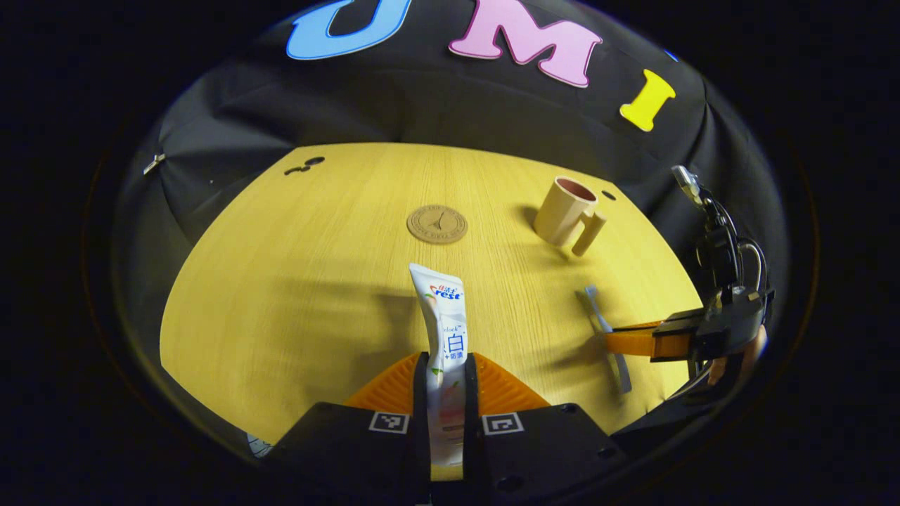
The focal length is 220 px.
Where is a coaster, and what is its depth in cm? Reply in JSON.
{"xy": [436, 224], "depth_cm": 32.1}
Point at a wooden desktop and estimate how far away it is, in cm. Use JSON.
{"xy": [302, 281], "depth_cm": 22.7}
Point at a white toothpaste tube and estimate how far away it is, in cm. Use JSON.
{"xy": [441, 313], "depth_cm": 13.8}
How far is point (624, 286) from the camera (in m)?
0.29
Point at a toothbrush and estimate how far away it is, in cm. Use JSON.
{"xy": [623, 373], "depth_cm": 18.2}
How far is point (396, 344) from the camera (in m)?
0.20
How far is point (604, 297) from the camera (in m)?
0.27
